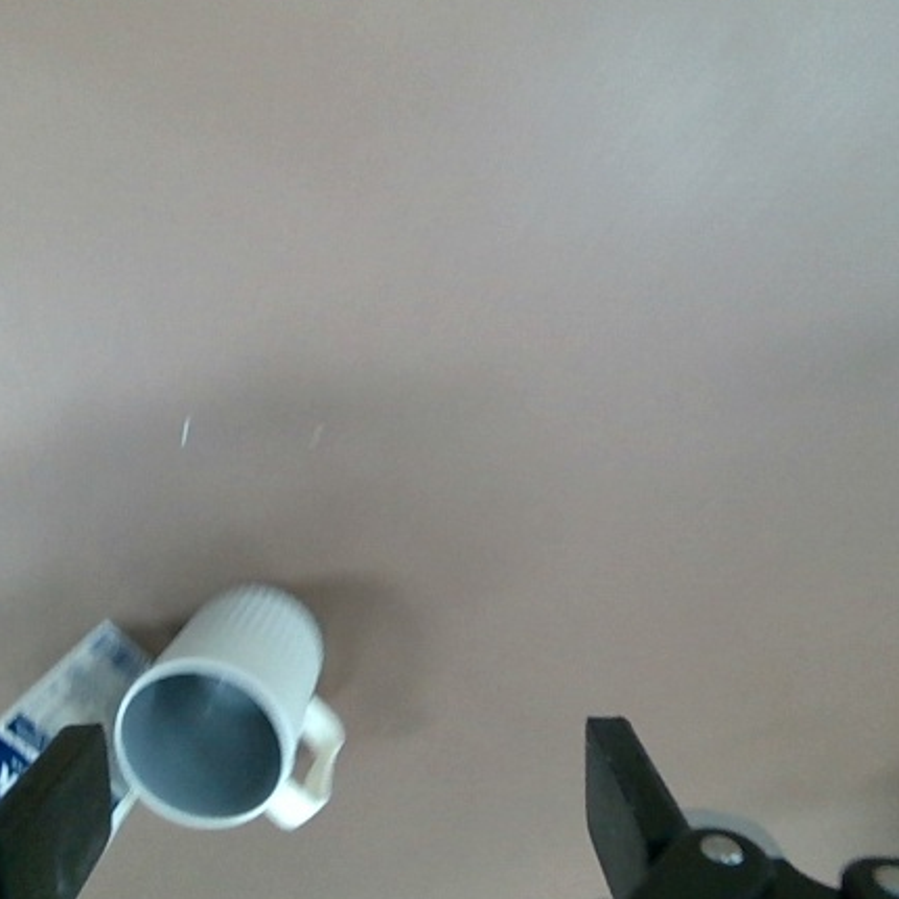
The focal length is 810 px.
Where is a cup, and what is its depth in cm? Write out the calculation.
Location: (199, 713)
Endpoints: (229, 590), (229, 826)
Span in the image = 826 - 590 = 236 px
Physical span: about 11.9 cm
Distance from the camera = focal length * physical span / span in the image = 810 * 11.9 / 236 = 40.8 cm
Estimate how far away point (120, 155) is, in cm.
40.3
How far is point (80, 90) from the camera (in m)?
0.40
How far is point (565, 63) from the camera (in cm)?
37.5
